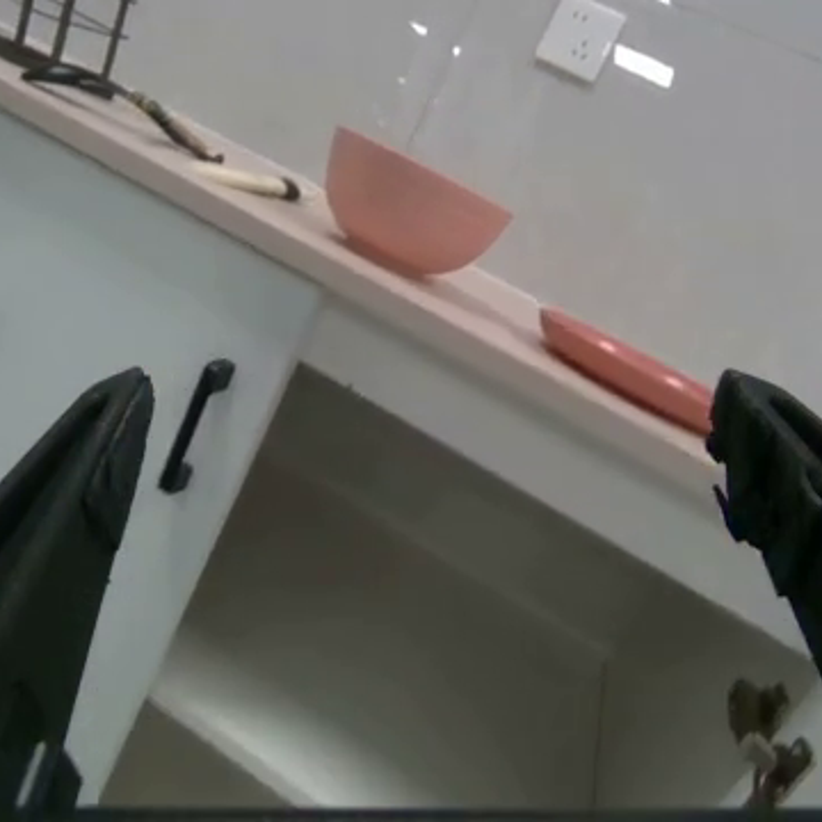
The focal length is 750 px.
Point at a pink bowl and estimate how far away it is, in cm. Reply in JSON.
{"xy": [418, 224], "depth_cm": 49.2}
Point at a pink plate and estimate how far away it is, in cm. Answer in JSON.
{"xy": [610, 364], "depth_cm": 46.2}
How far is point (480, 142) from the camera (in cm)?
98.2
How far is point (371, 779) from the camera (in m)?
0.582
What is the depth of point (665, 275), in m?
0.925
